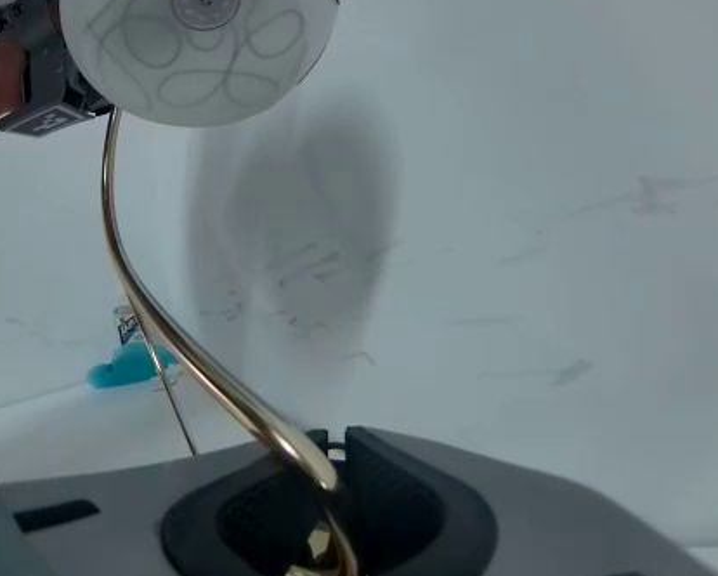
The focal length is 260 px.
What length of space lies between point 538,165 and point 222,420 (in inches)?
14.48

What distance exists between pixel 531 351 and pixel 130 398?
0.534 metres

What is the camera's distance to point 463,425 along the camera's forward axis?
0.148 m

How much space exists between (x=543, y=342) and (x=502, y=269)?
1.70 inches

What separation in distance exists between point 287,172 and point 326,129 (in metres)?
0.054

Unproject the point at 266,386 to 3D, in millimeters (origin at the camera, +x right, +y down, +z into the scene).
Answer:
(-111, 119, 290)

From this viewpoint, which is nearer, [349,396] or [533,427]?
[533,427]

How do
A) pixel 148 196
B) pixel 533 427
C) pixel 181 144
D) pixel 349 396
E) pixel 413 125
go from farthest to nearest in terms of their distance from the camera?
1. pixel 148 196
2. pixel 181 144
3. pixel 349 396
4. pixel 413 125
5. pixel 533 427

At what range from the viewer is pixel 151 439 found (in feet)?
0.711

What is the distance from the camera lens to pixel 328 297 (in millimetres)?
206

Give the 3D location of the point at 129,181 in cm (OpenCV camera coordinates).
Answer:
(-54.1, -26.9, 47.0)

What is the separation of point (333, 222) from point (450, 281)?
0.314ft

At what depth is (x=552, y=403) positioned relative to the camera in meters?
0.118

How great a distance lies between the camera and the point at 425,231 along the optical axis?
153mm

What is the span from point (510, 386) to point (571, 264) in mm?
71

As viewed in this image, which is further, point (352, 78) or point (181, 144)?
point (181, 144)

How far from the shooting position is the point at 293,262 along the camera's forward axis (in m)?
0.226

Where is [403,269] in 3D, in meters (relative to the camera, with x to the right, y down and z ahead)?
(0.028, -0.012, 0.165)

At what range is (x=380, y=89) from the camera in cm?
15.5

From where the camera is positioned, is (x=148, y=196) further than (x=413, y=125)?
Yes

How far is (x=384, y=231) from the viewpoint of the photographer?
169 millimetres

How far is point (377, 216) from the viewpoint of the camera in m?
0.171

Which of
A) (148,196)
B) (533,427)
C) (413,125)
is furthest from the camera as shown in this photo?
(148,196)
